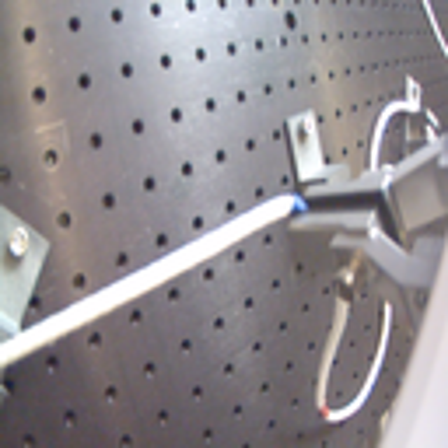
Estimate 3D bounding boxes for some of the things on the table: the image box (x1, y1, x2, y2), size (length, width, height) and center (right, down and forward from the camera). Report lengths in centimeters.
metal bracket: [287, 108, 350, 186]; [4.1, 3.2, 2.9]; [6.8, -4.1, 26.0] cm

